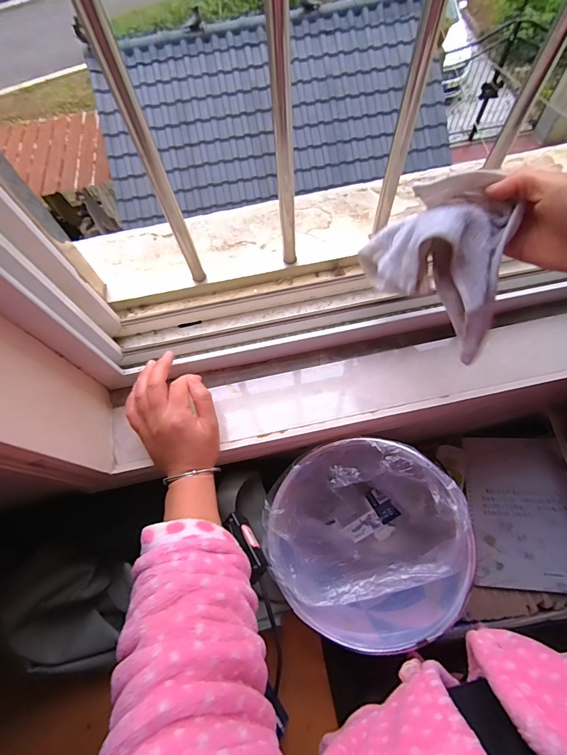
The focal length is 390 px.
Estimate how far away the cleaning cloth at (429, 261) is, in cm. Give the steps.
Edge pixels: (502, 174), (401, 296)
Real span ~ 15.6 cm
Apparent span = sqrt((502 - 401)**2 + (296 - 174)**2) = 158 px
Depth = focal length * real span / apparent span = 390 * 15.6 / 158 = 38.5 cm
